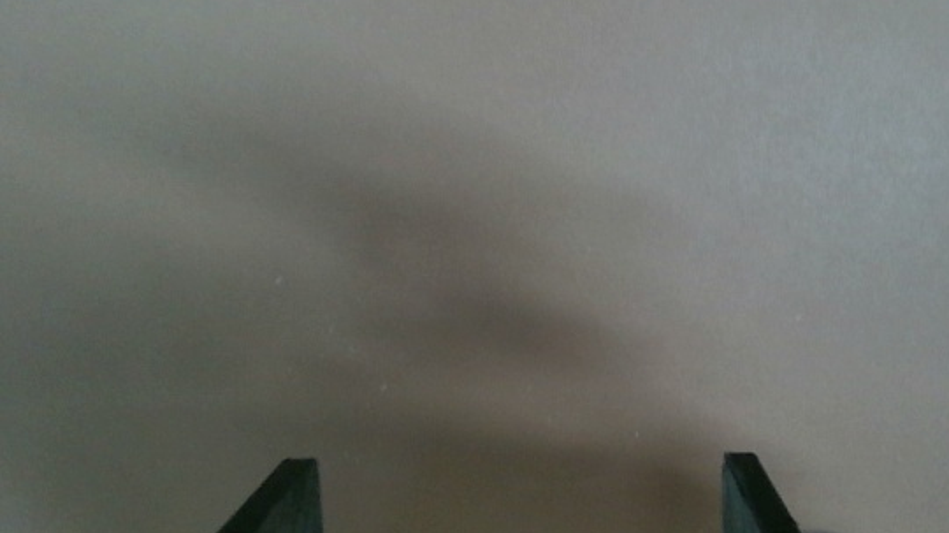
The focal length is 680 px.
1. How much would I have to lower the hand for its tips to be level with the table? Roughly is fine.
~12 cm
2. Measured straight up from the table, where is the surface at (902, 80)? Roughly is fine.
~0 cm
